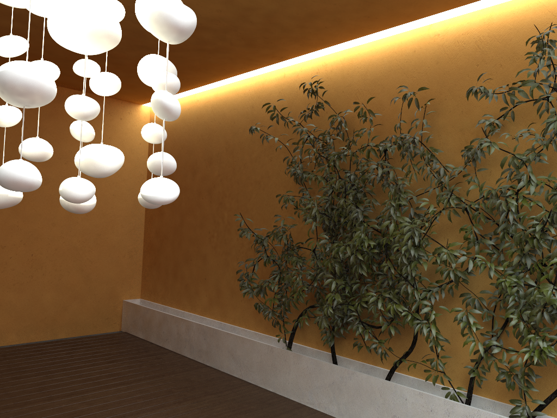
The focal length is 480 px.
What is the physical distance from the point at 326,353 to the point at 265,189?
1.67m

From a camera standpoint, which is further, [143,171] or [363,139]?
[143,171]

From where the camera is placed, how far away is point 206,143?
219 inches

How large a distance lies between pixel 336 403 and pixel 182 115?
386 cm

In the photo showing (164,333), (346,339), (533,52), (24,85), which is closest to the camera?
(24,85)

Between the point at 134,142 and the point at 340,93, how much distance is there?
3.33 meters

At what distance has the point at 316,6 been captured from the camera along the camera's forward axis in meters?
3.37

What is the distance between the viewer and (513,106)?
311cm

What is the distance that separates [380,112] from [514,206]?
1390mm

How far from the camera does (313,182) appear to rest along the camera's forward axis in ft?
14.2

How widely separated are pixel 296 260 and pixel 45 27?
2802mm

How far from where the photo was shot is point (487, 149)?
115 inches

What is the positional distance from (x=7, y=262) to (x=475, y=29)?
516 centimetres

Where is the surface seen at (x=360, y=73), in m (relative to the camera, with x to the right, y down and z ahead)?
(0.69, -1.13, 4.02)

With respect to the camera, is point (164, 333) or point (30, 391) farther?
point (164, 333)

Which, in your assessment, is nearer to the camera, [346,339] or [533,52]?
[533,52]

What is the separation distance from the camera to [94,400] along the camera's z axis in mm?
3837

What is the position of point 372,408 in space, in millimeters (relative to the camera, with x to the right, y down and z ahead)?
(674, 1433, 3466)

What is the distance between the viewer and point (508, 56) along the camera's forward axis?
3152mm

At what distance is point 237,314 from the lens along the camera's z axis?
499cm

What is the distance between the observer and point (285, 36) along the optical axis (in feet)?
12.9

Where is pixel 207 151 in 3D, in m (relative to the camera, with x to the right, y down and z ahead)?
(-0.82, -0.66, 5.55)

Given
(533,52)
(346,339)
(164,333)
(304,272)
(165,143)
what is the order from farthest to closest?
(165,143) > (164,333) > (346,339) > (304,272) > (533,52)
